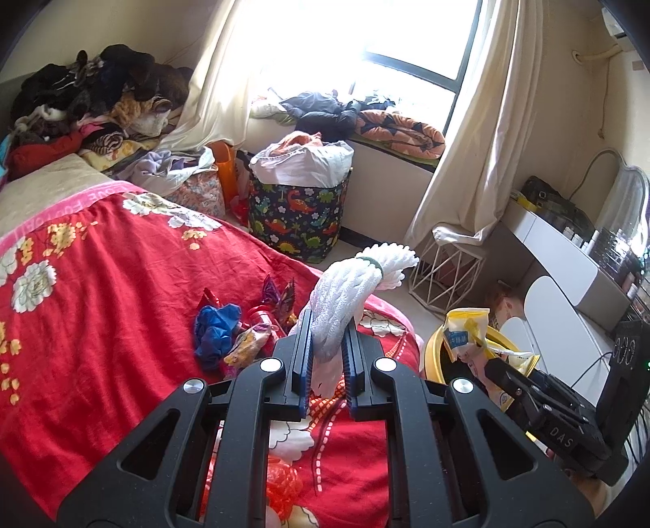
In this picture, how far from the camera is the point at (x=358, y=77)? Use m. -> 1.71 m.
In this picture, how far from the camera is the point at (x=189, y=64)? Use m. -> 1.28 m.
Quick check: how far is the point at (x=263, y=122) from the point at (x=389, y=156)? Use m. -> 0.87 m.
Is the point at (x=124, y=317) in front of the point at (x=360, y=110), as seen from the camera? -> Yep.
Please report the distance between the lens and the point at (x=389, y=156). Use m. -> 1.34 m.
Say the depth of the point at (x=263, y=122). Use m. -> 1.48 m.
